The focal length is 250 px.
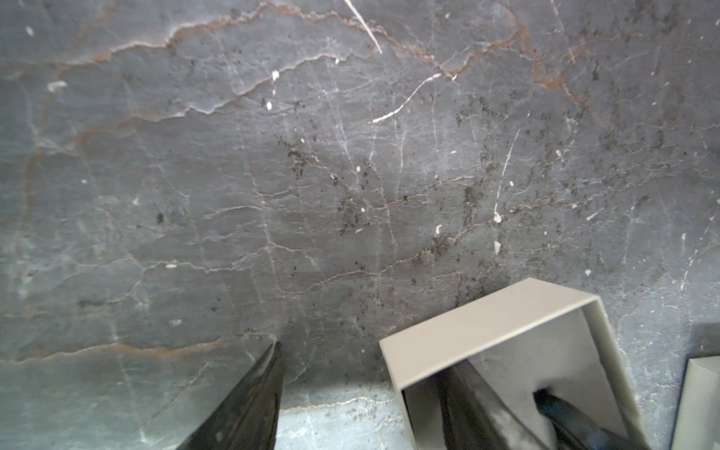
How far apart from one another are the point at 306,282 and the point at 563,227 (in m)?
0.120

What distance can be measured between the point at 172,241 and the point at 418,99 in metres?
0.100

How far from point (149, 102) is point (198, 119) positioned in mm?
14

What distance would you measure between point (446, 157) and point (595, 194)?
3.19 inches

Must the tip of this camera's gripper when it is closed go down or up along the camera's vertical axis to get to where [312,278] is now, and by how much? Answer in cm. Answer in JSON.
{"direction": "up", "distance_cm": 2.8}

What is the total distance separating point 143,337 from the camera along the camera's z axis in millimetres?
86

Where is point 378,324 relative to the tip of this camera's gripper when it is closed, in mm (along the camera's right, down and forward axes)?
(8, -9, 8)

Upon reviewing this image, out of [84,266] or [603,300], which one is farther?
[603,300]

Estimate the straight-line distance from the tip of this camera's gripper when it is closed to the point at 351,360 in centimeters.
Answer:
0.9

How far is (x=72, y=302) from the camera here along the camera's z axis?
8.0 cm

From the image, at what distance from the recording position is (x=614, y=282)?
5.08 inches

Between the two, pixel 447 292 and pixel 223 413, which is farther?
pixel 447 292

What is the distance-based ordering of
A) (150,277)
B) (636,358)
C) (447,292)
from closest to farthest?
(150,277) → (447,292) → (636,358)

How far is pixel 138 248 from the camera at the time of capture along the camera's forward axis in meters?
0.083

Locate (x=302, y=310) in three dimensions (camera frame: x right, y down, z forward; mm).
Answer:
(-22, 34, 96)

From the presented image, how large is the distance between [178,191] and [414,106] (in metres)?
0.088

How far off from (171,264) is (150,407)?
49 mm

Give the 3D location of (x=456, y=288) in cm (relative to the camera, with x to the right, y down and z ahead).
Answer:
(4.2, 3.0, 11.0)

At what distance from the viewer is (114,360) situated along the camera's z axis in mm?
85

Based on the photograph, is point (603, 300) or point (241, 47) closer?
point (241, 47)

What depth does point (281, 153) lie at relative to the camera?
0.089 meters

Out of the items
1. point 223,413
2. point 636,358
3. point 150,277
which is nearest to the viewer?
point 223,413

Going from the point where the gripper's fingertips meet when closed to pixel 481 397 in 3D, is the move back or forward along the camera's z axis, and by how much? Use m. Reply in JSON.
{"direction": "back", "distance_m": 0.029}

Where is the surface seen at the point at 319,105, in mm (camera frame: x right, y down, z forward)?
(-14, -37, 90)

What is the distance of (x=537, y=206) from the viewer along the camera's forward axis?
4.50 inches

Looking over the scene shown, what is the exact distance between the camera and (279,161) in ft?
0.293

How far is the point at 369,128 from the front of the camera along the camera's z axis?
95 mm
